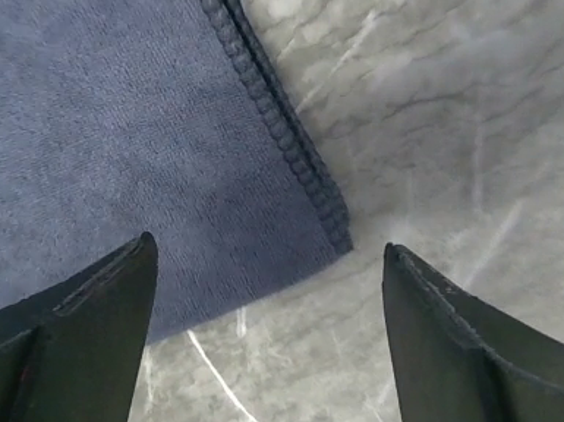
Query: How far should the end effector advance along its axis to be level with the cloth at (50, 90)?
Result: About 4.6 centimetres.
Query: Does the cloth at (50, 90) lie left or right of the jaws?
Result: Left.
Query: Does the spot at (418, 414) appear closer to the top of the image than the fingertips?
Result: No.
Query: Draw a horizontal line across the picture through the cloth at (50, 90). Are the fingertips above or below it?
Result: Below.
